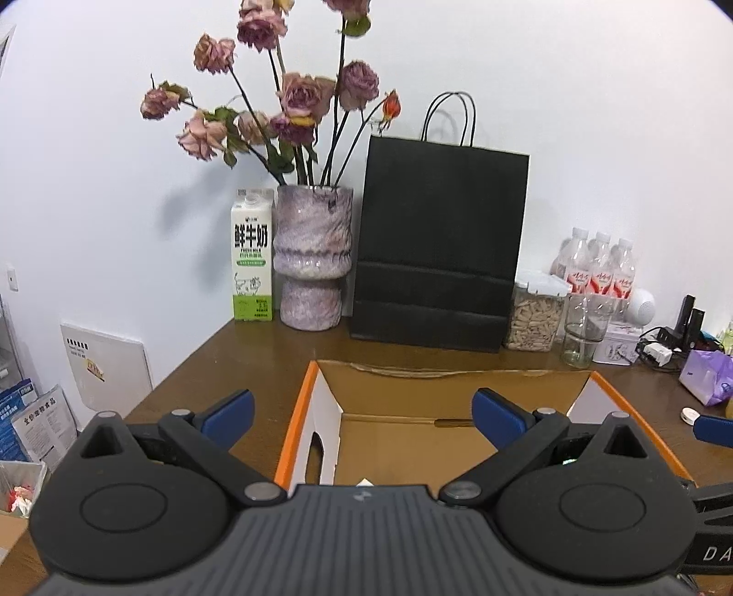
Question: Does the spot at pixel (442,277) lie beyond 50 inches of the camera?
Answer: no

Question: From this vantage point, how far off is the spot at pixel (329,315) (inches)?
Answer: Approximately 23.6 inches.

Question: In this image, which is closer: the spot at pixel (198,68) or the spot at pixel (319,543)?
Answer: Looks like the spot at pixel (319,543).

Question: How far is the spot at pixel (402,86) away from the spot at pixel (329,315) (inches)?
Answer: Around 17.8 inches.

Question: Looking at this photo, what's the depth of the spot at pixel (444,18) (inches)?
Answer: I'd estimate 19.0 inches.

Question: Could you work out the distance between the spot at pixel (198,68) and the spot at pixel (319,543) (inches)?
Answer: About 23.1 inches.

